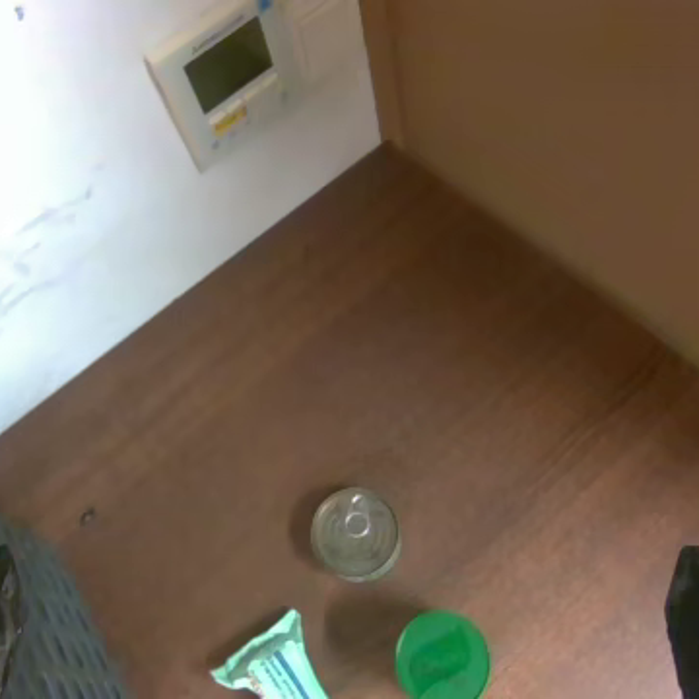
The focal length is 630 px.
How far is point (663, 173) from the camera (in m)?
0.484
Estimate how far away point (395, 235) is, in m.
0.711
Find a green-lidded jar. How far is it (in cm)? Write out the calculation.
Location: (443, 663)
Endpoints: (397, 655), (490, 655)
Apparent span = 490 − 397 = 93 px
Actual span ≈ 6.4 cm
Depth = focal length × actual span ÷ apparent span = 630 × 6.4 ÷ 93 = 43.4 cm
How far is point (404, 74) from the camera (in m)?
0.667
